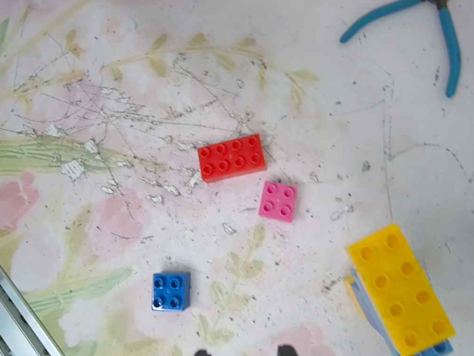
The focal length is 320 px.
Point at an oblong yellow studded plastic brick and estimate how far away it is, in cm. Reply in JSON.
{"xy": [390, 273], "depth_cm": 18.5}
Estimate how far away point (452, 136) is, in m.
0.302
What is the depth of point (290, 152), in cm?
32.2
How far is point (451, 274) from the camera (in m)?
0.284
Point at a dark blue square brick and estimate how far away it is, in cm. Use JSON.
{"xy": [170, 284], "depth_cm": 29.7}
